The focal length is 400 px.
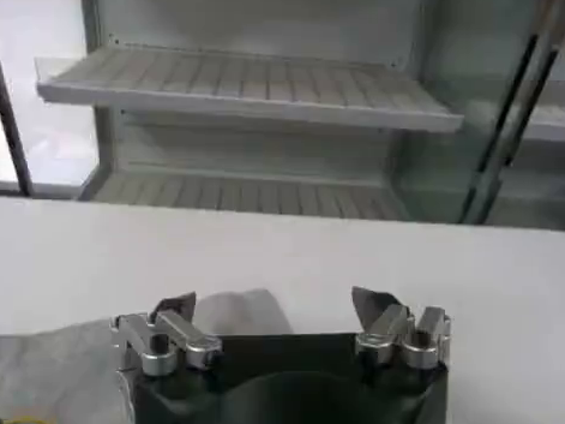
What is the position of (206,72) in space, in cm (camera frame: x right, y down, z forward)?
(-18.6, -34.1, 97.1)

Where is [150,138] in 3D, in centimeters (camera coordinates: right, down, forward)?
(-41.7, -23.0, 123.8)

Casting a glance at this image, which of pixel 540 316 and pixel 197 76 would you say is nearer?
pixel 540 316

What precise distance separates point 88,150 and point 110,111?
6.17 inches

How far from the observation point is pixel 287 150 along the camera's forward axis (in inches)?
49.77

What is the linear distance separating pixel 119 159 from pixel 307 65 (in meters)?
0.663

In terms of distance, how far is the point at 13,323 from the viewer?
0.230m

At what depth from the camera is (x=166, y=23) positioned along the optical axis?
1.096m

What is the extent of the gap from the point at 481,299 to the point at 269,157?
102.7 cm

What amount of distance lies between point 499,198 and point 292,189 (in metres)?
0.679

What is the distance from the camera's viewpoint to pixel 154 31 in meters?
1.106

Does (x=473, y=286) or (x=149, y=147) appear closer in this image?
(x=473, y=286)

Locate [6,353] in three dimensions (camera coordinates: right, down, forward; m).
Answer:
(-0.154, 0.079, 0.213)

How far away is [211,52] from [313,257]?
38.55 inches

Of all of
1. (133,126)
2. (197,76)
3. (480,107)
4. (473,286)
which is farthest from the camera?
(133,126)

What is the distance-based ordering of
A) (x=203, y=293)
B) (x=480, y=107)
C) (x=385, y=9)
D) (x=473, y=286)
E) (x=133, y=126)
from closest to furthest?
(x=203, y=293) < (x=473, y=286) < (x=480, y=107) < (x=385, y=9) < (x=133, y=126)

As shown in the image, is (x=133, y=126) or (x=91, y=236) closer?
(x=91, y=236)

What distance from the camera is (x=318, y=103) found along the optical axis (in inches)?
33.80

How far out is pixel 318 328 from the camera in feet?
0.835

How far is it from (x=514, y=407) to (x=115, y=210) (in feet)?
1.045

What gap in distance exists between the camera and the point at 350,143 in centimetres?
125.5

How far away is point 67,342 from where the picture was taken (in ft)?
0.735

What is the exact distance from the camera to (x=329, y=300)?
0.905 ft
